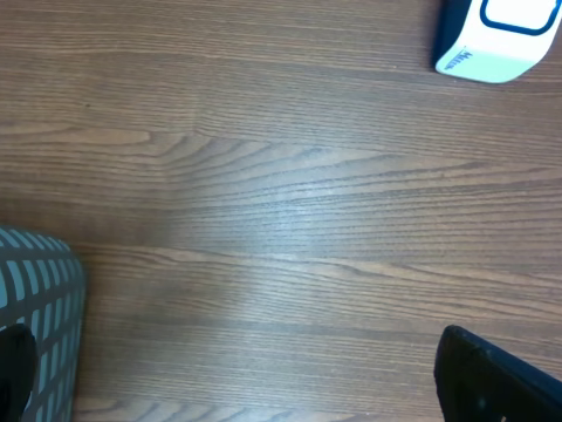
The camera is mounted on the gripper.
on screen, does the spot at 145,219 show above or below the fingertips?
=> above
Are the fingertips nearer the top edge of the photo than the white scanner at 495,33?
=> no
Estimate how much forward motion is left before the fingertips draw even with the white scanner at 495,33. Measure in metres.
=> 0.334
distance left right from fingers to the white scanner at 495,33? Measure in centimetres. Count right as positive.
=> +25.6
